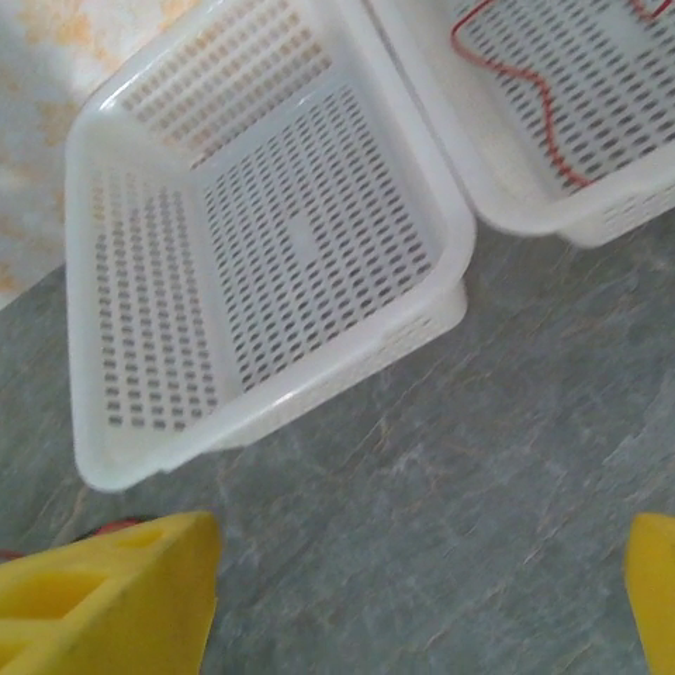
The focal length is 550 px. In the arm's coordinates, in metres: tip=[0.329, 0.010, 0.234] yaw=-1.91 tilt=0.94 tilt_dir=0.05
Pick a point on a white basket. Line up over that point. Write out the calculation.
White basket: pixel (270, 225)
Spot straight below the gripper: (624, 551)
Offset right in the picture ≈ -0.244 m
Offset up in the picture ≈ 0.253 m
Picture right, in the arm's axes = (cos(yaw), sin(yaw)) = (cos(-1.91), sin(-1.91)) = (-0.333, -0.943)
Picture up, in the arm's axes = (-sin(yaw), cos(yaw)) = (0.943, -0.333)
Move = offset right × picture right + offset up × picture up = -0.244 × (-0.333, -0.943) + 0.253 × (0.943, -0.333) = (0.320, 0.146) m
New position = tip + move = (0.329, 0.010) + (0.320, 0.146) = (0.649, 0.156) m
Distance to move = √(0.320² + 0.146²) = 0.352 m
Lined up before the move (within 0.02 m)? 0.352 ≥ 0.02, so no
